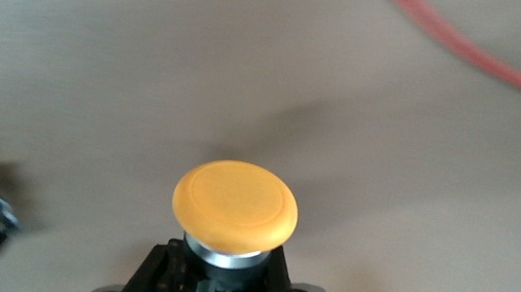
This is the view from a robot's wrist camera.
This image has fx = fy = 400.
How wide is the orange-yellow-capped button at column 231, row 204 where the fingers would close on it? Approximately 4.0 centimetres.
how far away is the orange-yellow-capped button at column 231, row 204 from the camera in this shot I'd say 12.8 centimetres.
